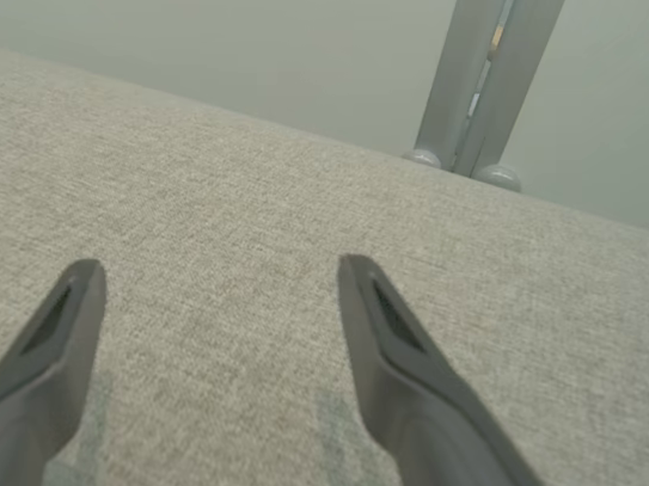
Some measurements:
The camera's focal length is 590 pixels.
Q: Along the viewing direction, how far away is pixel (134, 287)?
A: 13.5 centimetres
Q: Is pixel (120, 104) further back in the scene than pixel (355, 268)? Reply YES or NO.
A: YES
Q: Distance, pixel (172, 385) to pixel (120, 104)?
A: 14.7 centimetres
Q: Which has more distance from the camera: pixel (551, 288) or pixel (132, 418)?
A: pixel (551, 288)
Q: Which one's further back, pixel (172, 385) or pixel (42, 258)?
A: pixel (42, 258)
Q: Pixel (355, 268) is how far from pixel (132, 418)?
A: 5.0 centimetres
